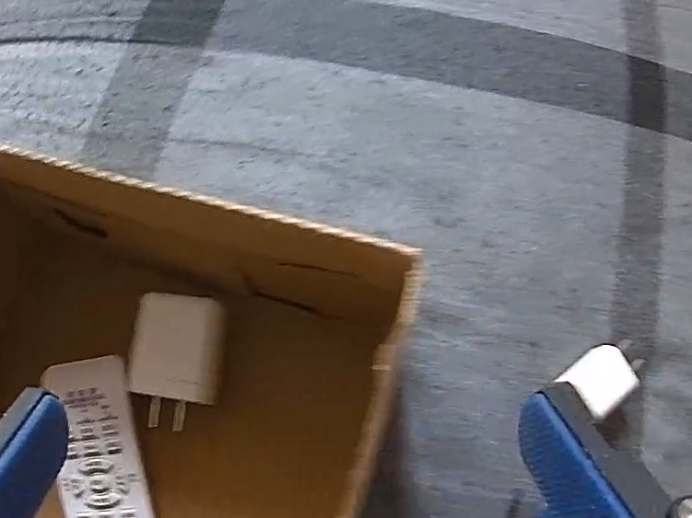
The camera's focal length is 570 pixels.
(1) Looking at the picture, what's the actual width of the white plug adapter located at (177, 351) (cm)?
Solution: 4.6 centimeters
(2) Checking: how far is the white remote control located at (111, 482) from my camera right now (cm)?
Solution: 24.6 centimeters
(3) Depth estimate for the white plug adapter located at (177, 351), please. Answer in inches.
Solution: 10.3 inches
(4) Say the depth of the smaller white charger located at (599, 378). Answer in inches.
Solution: 9.4 inches
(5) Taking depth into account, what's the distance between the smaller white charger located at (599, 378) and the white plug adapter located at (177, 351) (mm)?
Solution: 203 millimeters
